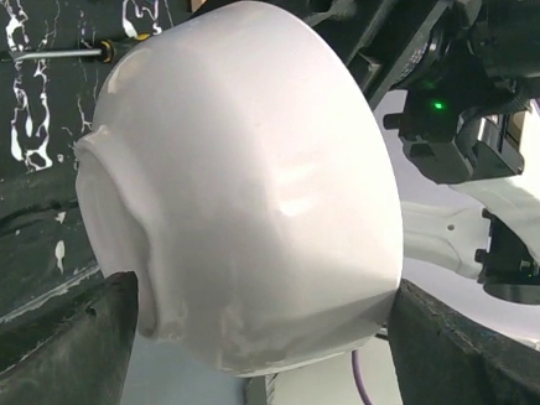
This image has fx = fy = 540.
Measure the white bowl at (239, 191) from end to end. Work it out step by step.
Real size ≈ 8.8 cm
Edges: (177, 26), (299, 364)
Size in the image = √((299 - 177)² + (364 - 26)²) = 359 px
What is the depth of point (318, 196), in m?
0.115
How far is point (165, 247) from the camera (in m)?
0.123
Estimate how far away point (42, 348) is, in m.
0.087
